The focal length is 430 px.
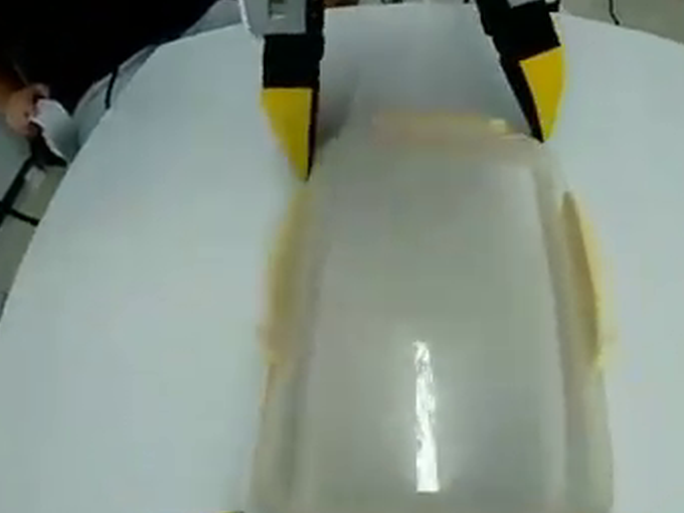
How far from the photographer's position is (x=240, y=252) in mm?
177

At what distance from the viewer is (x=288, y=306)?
157mm

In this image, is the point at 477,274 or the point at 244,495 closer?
the point at 244,495

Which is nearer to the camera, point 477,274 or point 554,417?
point 554,417

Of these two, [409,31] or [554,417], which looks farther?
[409,31]

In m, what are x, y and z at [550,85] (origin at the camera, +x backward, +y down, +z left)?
(-0.156, -0.077, -0.084)

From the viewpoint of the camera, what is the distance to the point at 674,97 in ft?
0.710

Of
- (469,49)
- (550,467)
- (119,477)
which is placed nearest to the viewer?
(550,467)

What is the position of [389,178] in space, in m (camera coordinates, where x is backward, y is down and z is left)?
(-0.188, -0.035, -0.020)

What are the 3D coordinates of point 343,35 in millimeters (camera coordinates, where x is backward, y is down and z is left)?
(-288, -166, 6)

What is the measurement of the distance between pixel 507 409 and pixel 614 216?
0.345ft

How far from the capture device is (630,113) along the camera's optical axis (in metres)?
0.205

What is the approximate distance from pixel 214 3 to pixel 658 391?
0.947 metres

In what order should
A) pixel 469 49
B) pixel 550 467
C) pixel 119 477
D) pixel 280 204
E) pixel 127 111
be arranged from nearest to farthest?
pixel 550 467, pixel 119 477, pixel 280 204, pixel 469 49, pixel 127 111

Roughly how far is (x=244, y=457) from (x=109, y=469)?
0.197 feet

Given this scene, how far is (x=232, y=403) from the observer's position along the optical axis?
0.139 m

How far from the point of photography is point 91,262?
19.3cm

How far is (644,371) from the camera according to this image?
0.393ft

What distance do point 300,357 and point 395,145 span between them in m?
0.112

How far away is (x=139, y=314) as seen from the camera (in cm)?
16.8

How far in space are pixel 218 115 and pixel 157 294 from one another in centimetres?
12.5

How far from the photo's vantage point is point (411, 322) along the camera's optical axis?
0.477 ft

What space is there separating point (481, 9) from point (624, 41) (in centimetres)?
23.1
